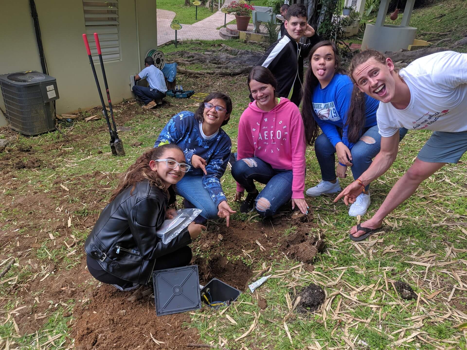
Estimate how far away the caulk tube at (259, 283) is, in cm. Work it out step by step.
Edge pixels: (251, 292), (271, 274)
True span ≈ 20.8 cm
Span in the image = √((271 − 251)² + (292 − 274)²) = 27 px
Focal length ≈ 330 px
Distance = focal length × true span ÷ span in the image = 330 × 20.8 ÷ 27 = 254.2 cm
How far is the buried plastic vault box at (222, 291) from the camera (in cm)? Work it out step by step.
Edge pixels: (200, 292), (240, 292)
True span ≈ 31.0 cm
Span in the image = 240 − 200 = 40 px
Distance = focal length × true span ÷ span in the image = 330 × 31.0 ÷ 40 = 255.8 cm
